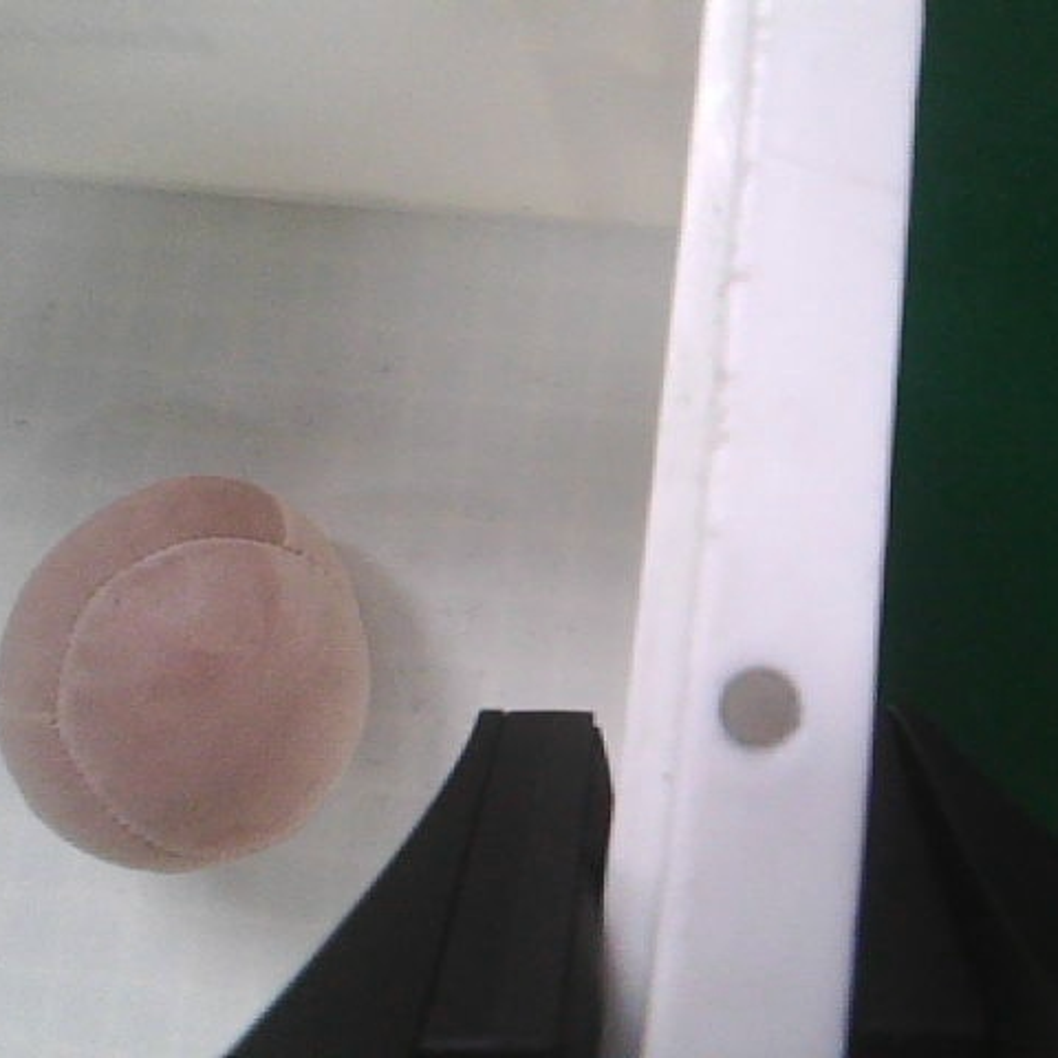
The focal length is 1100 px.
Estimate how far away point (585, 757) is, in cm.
10.2
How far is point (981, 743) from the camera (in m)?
0.338
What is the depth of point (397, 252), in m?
0.304
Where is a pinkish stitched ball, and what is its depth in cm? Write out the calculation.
Position in the image: (181, 673)
Endpoints: (120, 500), (238, 854)
Apparent size = √((238 - 120)² + (854 - 500)²) = 373 px
Actual size ≈ 8.0 cm
Depth = focal length · actual size / apparent size = 1100 · 8.0 / 373 = 23.6 cm
